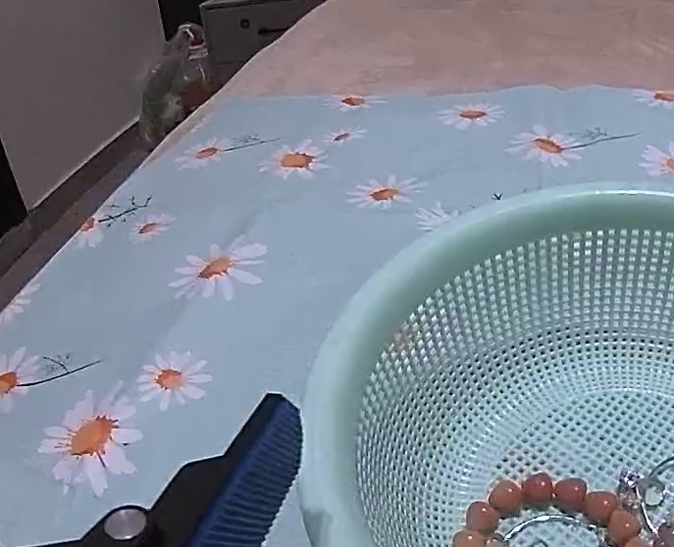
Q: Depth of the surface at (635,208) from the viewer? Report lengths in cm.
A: around 22.1 centimeters
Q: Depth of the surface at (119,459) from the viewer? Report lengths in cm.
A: around 26.4 centimeters
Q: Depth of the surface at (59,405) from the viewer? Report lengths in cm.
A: around 30.2 centimeters
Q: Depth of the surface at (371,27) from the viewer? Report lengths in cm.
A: around 81.5 centimeters
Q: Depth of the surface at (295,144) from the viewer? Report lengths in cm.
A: around 52.0 centimeters
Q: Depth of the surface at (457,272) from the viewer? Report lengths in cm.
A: around 22.4 centimeters
